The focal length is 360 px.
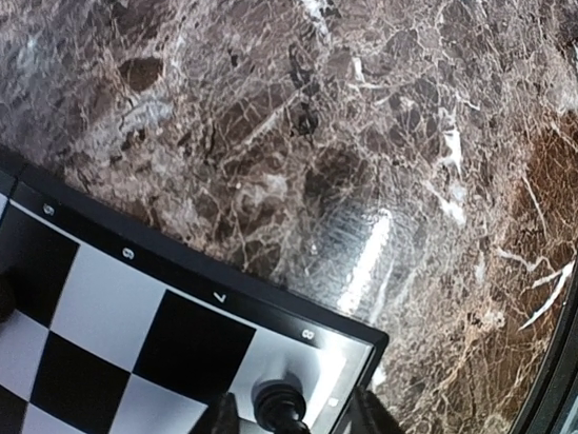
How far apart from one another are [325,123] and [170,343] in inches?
3.85

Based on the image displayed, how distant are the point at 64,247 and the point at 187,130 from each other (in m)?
0.060

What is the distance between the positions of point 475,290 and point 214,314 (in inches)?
4.53

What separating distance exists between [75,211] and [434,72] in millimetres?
158

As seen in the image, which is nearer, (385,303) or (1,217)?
(1,217)

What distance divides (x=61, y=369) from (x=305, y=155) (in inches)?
4.62

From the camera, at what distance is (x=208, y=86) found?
0.423ft

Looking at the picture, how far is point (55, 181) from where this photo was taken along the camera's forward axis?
0.335ft

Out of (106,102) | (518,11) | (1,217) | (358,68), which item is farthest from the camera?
(518,11)

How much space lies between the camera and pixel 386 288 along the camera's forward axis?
5.48 inches

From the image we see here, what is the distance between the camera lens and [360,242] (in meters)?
0.138

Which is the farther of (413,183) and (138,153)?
(413,183)

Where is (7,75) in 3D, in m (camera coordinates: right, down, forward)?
(-0.118, -0.060, 0.112)

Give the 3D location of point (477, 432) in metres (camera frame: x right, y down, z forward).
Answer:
(0.098, 0.111, 0.146)

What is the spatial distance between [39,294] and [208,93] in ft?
0.309

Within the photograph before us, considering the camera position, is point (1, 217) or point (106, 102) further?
point (106, 102)

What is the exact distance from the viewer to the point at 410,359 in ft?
0.459

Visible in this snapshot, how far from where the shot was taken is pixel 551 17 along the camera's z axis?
175 millimetres

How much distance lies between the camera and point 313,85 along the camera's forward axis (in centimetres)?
13.7

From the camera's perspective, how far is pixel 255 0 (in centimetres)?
13.4

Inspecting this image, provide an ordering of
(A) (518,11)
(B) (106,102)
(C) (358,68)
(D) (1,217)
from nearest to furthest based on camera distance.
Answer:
(D) (1,217) < (B) (106,102) < (C) (358,68) < (A) (518,11)

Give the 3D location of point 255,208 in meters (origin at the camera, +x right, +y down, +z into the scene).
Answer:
(-0.012, -0.003, 0.130)

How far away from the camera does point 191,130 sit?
12.7cm
